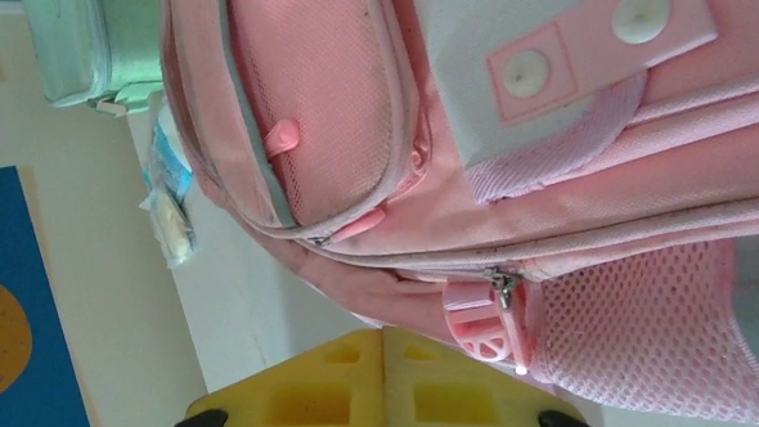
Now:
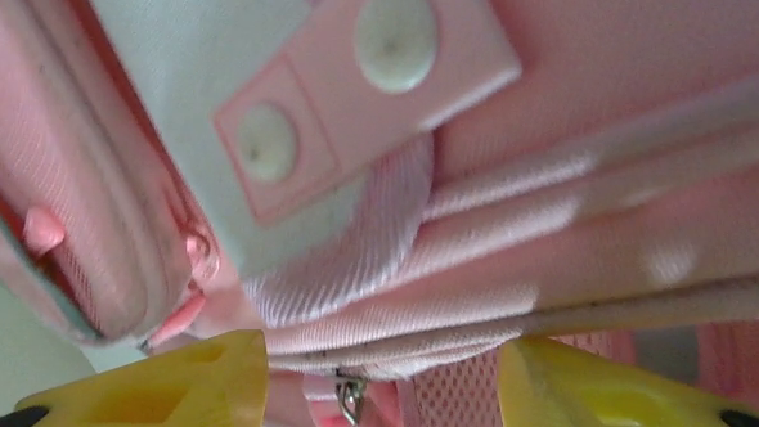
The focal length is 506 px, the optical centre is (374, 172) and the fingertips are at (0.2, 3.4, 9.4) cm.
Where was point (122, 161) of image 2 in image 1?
[401, 82]
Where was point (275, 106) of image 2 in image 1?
[539, 52]
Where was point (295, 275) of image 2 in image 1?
[523, 156]
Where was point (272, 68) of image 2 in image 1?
[543, 29]
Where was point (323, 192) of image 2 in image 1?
[558, 106]
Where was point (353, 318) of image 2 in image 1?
[541, 205]
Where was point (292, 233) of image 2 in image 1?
[525, 131]
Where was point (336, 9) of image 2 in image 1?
out of view
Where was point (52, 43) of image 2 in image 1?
[379, 0]
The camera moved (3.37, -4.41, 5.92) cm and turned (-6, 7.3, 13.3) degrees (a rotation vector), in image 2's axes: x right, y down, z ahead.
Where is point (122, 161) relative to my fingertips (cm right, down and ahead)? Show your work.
In image 1: (401, 82)
Lens distortion: small
Corrected for the turn = (401, 82) rotated by (6, -7.3, -13.3) degrees = (308, 30)
Parallax in x = 308 − 122 = 186 px
Pixels from centre = 308 − 374 = -66 px
Depth = (focal length × move right − pixels from centre × move ahead) ÷ parallax = (506 × 3.37 − (-66) × 5.92) ÷ 186 = (1705.22 − (-390.72)) ÷ 186 = 2095.94 ÷ 186 = 11.3 cm
Right of the camera = (x − centre x) × depth ÷ focal length = (122 − 374) × 11.3 ÷ 506 = -5.6 cm
Down from the camera = (y − centre y) × depth ÷ focal length = (161 − 172) × 11.3 ÷ 506 = -0.2 cm
From the fingertips = (right, down, depth) − fingertips = (-5.6, -0.2, 11.3) − (0.2, 3.4, 9.4) = (-5.8, -3.6, 1.9) cm
Would the fingertips close on that exact spot? no
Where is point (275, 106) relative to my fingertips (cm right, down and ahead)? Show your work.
In image 1: (539, 52)
Lens distortion: small
Corrected for the turn = (539, 52) rotated by (6, -7.3, -13.3) degrees = (437, -29)
Parallax in x = 437 − 275 = 162 px
Pixels from centre = 437 − 374 = 63 px
Depth = (focal length × move right − pixels from centre × move ahead) ÷ parallax = (506 × 3.37 − 63 × 5.92) ÷ 162 = (1705.22 − 372.96) ÷ 162 = 1332.26 ÷ 162 = 8.2 cm
Right of the camera = (x − centre x) × depth ÷ focal length = (275 − 374) × 8.2 ÷ 506 = -1.6 cm
Down from the camera = (y − centre y) × depth ÷ focal length = (106 − 172) × 8.2 ÷ 506 = -1.1 cm
From the fingertips = (right, down, depth) − fingertips = (-1.6, -1.1, 8.2) − (0.2, 3.4, 9.4) = (-1.8, -4.5, -1.2) cm
Would the fingertips close on that exact spot? no
